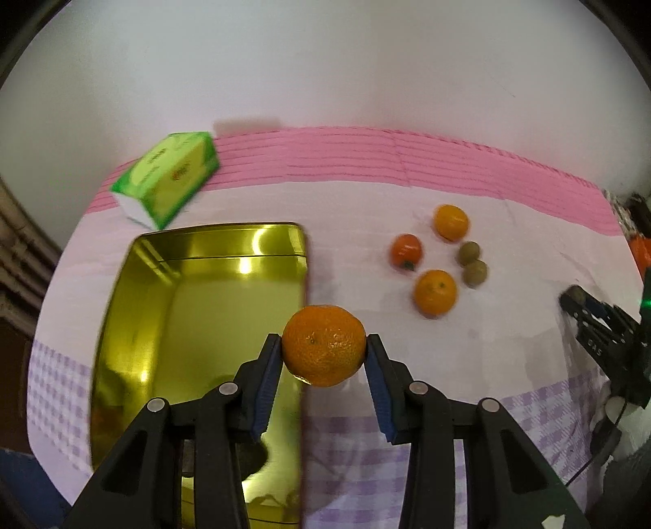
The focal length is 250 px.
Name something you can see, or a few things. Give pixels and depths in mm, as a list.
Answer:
- green tissue pack [169,177]: 237 mm
- red tomato [406,249]: 205 mm
- gold tin tray [204,293]: 212 mm
- tangerine [324,345]: 105 mm

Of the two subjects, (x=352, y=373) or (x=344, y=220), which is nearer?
(x=352, y=373)

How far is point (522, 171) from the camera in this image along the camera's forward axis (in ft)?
1.021

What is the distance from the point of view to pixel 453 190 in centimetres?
27.8

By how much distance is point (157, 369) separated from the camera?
0.575ft

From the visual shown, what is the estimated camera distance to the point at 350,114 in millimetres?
336

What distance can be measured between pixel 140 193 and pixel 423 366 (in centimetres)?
32.6

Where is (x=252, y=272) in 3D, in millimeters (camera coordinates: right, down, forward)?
(-65, -4, 222)

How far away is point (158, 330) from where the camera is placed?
0.635 feet

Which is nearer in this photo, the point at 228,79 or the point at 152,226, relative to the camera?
the point at 152,226

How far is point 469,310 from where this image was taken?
0.653 ft

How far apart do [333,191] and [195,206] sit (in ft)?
0.564

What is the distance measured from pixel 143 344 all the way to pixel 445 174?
40.9 cm

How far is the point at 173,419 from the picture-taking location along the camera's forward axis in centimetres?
6.3

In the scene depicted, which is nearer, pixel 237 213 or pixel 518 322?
pixel 518 322

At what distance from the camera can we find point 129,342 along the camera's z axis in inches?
7.04

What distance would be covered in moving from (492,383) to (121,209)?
0.518 m

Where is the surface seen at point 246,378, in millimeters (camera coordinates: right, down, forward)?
(-29, 38, 85)
